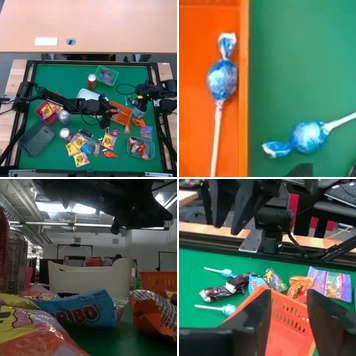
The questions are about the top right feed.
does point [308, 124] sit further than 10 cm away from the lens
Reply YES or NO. YES
